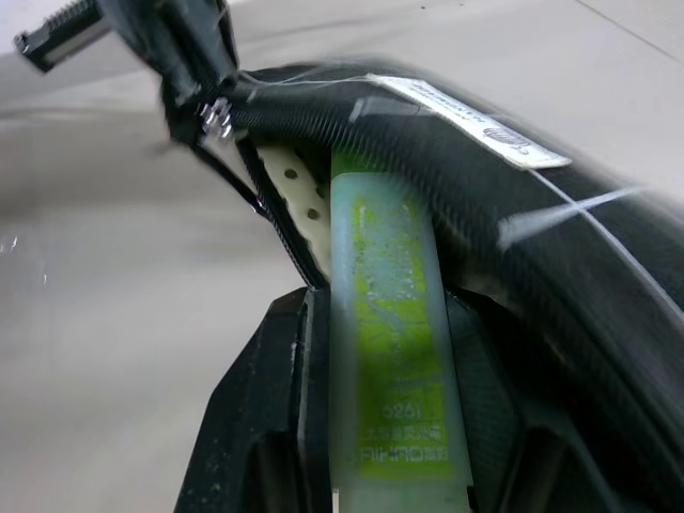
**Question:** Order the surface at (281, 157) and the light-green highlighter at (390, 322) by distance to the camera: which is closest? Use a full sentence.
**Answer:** Of the surface at (281, 157) and the light-green highlighter at (390, 322), the one in front from the camera's view is the light-green highlighter at (390, 322).

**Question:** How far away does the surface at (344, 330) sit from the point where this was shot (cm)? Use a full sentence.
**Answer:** Seen from the camera, the surface at (344, 330) lies at a depth of 8.1 centimetres.

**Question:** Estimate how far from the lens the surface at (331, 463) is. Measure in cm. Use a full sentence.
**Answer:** The range from the camera to the surface at (331, 463) is 7.0 centimetres.

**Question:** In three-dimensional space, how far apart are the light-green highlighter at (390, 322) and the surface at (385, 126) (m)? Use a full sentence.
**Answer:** The distance from the light-green highlighter at (390, 322) to the surface at (385, 126) is 0.041 metres.

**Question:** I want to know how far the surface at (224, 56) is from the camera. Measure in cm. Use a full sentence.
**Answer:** Relative to the camera, the surface at (224, 56) sits at a depth of 11.0 centimetres.

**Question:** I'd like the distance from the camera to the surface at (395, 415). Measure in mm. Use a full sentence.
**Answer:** The distance from the camera to the surface at (395, 415) is 72 millimetres.

